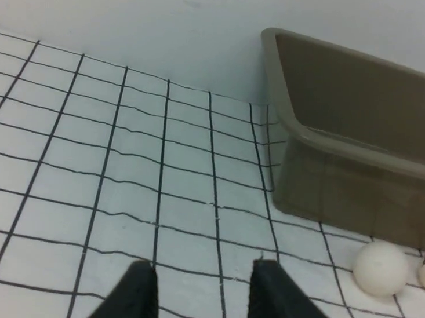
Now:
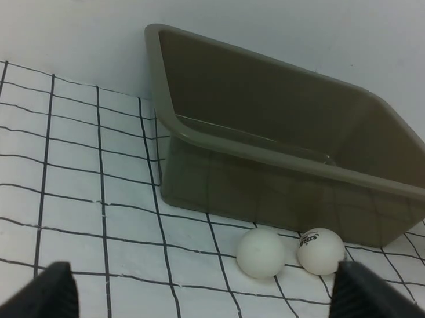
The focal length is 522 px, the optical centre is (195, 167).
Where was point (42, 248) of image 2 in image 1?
[159, 245]
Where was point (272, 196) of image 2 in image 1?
[393, 208]
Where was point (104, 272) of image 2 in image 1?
[217, 274]
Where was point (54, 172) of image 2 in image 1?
[170, 173]
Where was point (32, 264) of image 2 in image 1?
[151, 259]
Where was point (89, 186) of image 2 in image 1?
[202, 188]
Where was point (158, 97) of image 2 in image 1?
[277, 101]
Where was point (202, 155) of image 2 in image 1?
[321, 162]
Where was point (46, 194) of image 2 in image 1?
[162, 194]
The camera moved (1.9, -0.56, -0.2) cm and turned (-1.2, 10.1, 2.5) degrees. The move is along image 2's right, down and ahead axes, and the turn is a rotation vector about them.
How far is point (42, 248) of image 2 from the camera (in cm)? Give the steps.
In image 1: (159, 245)
Lens distortion: small
Corrected for the turn = (159, 245) rotated by (1.2, -10.1, -2.5) degrees = (68, 239)
Shift in x = 68 − 42 = 26 px
Pixels from centre = 68 − 195 = -127 px
Depth = (focal length × move right − pixels from centre × move ahead) ÷ shift = (522 × 1.9 − (-127) × (-0.2)) ÷ 26 = (991.8 − 25.4) ÷ 26 = 966.4 ÷ 26 = 37.2 cm
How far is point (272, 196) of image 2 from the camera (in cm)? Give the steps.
In image 1: (393, 208)
Lens distortion: small
Corrected for the turn = (393, 208) rotated by (1.2, -10.1, -2.5) degrees = (294, 189)
Shift in x = 294 − 272 = 22 px
Pixels from centre = 294 − 195 = 99 px
Depth = (focal length × move right − pixels from centre × move ahead) ÷ shift = (522 × 1.9 − 99 × (-0.2)) ÷ 22 = (991.8 − (-19.8)) ÷ 22 = 1011.6 ÷ 22 = 46.0 cm
